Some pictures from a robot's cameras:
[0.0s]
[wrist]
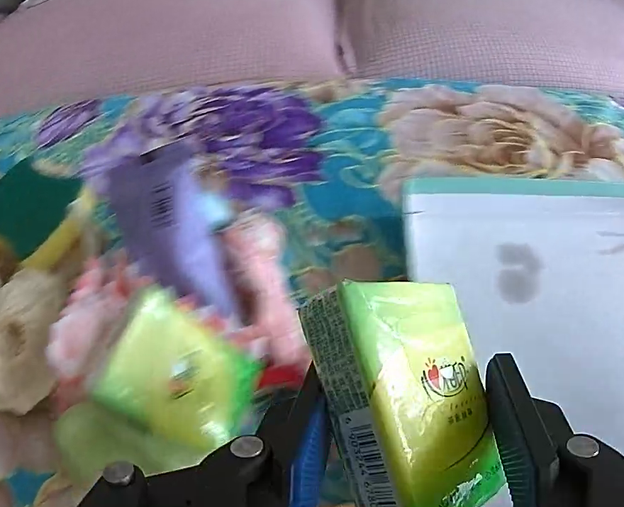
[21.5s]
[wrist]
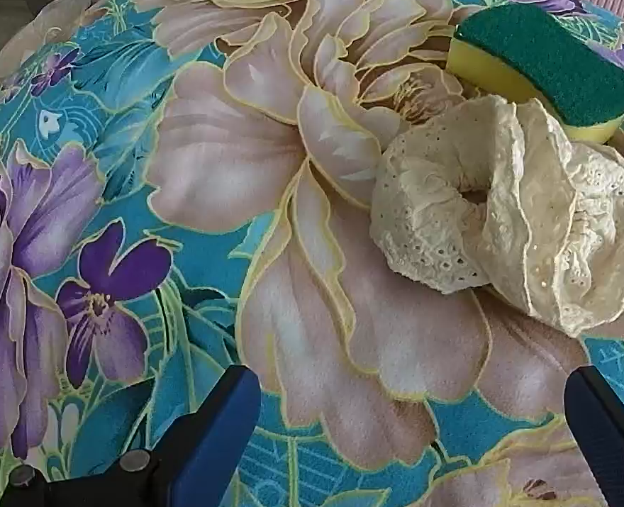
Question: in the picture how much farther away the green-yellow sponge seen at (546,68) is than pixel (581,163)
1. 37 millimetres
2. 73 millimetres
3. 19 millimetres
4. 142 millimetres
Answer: 1

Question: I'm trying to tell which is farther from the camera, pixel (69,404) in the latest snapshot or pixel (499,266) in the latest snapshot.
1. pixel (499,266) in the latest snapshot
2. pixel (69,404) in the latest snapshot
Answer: 2

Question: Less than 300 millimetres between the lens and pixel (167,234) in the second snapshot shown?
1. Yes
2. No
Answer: 1

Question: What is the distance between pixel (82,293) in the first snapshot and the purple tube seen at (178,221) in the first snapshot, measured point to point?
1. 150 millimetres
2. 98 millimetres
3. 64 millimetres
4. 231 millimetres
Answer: 3

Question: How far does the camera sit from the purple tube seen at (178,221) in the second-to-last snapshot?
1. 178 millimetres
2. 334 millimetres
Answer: 1

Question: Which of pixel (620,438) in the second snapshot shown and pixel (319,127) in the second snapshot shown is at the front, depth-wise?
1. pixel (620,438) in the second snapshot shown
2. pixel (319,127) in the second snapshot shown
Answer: 1

